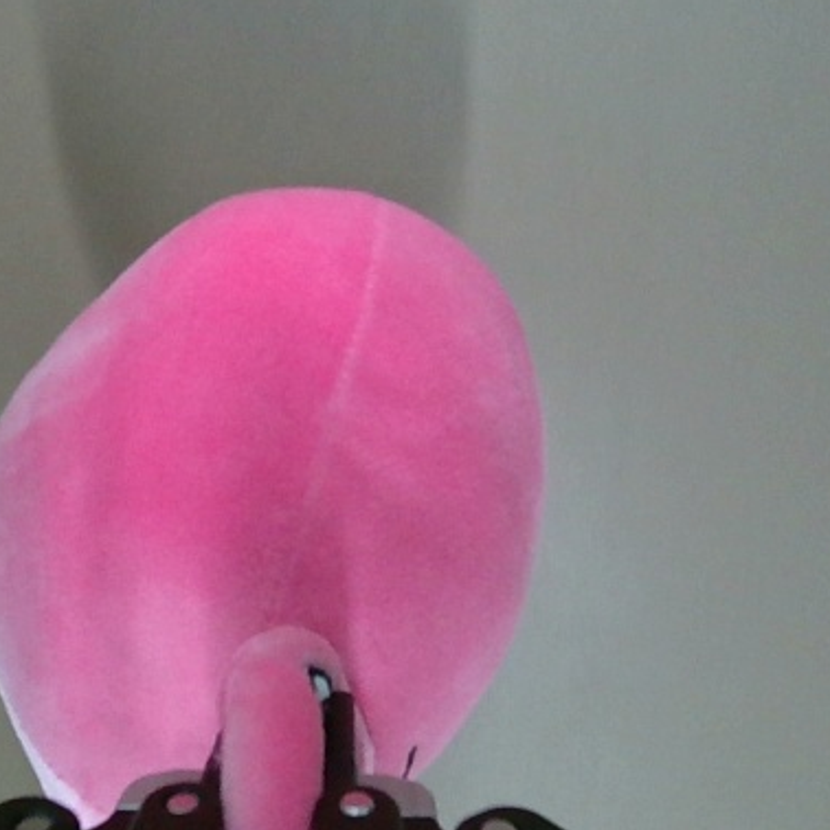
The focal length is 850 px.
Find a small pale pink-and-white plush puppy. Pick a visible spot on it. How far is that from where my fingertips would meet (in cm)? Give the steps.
Where the fingertips would meet: pixel (291, 779), depth: about 16.4 cm
Small pale pink-and-white plush puppy: pixel (262, 470), depth: about 15.1 cm
Ahead = object depth - fingertip depth = 15.1 - 16.4 = -1.3 cm
Right of the fingertips: about -0.4 cm
Down from the fingertips: about -6.0 cm
Distance = sqrt(ahead^2 + right^2 + down^2) = sqrt((-1.3)^2 + (-0.4)^2 + (-6.0)^2) = 6.2 cm
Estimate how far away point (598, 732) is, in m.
0.45
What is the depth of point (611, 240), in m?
0.34
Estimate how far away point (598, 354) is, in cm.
36.0
